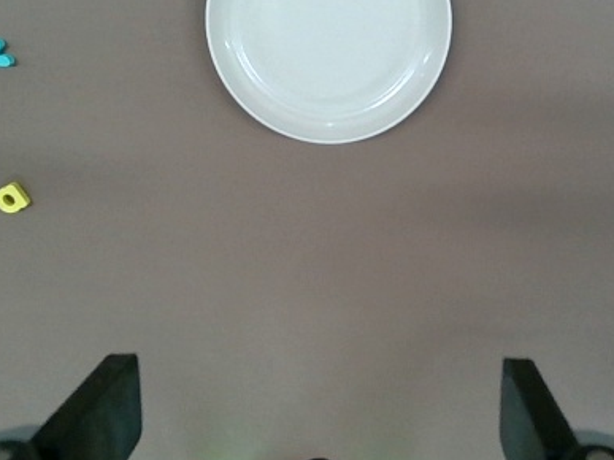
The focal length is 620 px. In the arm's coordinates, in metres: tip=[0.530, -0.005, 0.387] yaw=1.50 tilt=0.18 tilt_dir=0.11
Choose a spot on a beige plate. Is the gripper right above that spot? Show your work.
Beige plate: at (327, 18)
Going straight down, the gripper lands at: (334, 87)
Error right in the image ≈ -0.004 m
Error up in the image ≈ 0.060 m
Image right, in the arm's axes = (cos(yaw), sin(yaw)) = (cos(1.50), sin(1.50)) = (0.071, 0.997)
Image up, in the arm's axes = (-sin(yaw), cos(yaw)) = (-0.997, 0.071)
Move = error right × image right + error up × image up = -0.004 × (0.071, 0.997) + 0.060 × (-0.997, 0.071) = (-0.060, 0.000) m
Goal = tip + move = (0.530, -0.005) + (-0.060, 0.000) = (0.470, -0.005) m
Length of the move = √((-0.060)² + 0.000²) = 0.060 m
Lined up (within 0.02 m)? 0.060 ≥ 0.02, so no
